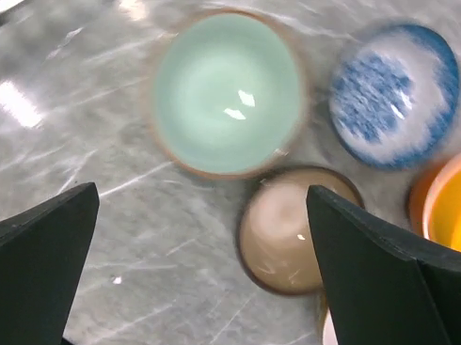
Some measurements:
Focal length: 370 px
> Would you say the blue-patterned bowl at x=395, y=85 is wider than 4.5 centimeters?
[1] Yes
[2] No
1
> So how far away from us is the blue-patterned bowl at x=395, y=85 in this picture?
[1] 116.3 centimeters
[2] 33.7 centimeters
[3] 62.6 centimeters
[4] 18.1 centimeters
2
